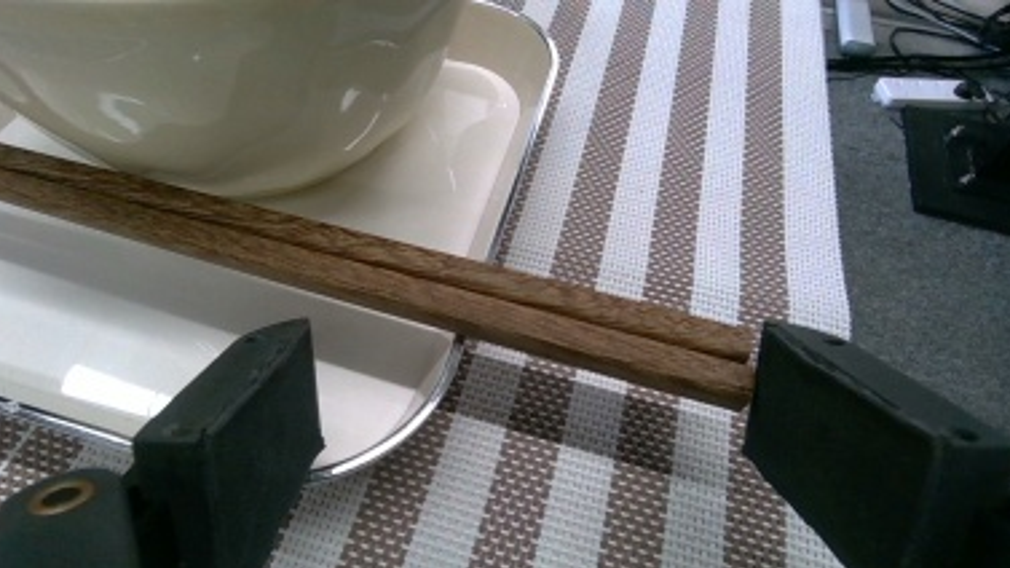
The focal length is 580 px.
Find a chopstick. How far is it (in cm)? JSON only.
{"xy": [146, 210], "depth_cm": 11.8}
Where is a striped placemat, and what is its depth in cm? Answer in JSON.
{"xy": [571, 515], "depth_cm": 11.0}
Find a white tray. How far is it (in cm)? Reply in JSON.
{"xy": [73, 320], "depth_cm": 12.7}
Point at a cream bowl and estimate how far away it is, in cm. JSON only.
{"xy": [229, 97], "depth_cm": 9.9}
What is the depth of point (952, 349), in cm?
94.0
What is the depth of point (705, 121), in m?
0.174
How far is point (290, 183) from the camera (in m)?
0.131
